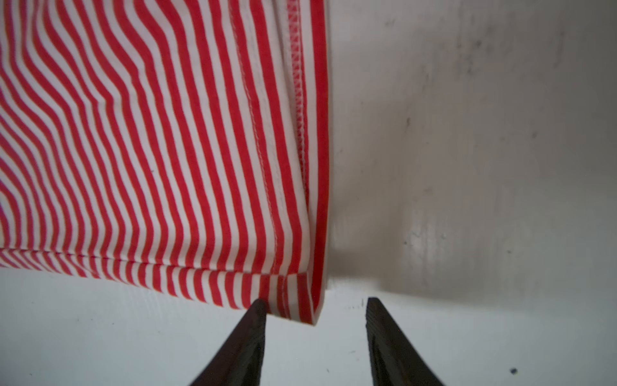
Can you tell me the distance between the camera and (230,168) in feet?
0.324

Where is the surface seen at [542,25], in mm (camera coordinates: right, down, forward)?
(73, -49, 69)

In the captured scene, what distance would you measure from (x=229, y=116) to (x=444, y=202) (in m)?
0.097

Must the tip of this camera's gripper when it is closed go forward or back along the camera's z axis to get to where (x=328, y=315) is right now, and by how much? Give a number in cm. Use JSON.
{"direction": "forward", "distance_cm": 2.0}

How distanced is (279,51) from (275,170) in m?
0.044

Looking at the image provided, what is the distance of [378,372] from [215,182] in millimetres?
100

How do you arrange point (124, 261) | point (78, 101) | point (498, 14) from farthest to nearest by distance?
point (124, 261) → point (78, 101) → point (498, 14)

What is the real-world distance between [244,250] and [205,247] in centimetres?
2.3

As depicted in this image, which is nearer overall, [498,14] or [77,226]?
[498,14]

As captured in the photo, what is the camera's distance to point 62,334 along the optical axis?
165mm

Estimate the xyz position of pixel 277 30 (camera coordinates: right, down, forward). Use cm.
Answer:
(-1.5, -5.6, 8.1)

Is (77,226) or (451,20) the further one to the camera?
(77,226)

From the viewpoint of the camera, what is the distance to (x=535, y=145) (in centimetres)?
7.8

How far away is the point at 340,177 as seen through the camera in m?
0.095

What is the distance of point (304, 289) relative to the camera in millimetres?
98

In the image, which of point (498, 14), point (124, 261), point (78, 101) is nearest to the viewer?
point (498, 14)

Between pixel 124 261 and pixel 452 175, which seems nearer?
pixel 452 175

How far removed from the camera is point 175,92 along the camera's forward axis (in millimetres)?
93

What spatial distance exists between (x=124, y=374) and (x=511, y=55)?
0.290m

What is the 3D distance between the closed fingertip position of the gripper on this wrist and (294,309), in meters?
0.009

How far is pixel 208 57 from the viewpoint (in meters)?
0.087

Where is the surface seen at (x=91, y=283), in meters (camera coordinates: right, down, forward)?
(-0.149, 0.060, 0.143)

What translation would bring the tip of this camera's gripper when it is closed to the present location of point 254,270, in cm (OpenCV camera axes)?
(-3.0, -1.1, 1.4)

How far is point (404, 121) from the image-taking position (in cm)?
8.4

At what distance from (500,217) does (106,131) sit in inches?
7.13

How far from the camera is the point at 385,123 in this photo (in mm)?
86

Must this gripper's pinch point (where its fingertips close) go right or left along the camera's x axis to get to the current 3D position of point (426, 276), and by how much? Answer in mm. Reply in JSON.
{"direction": "right", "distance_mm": 52}
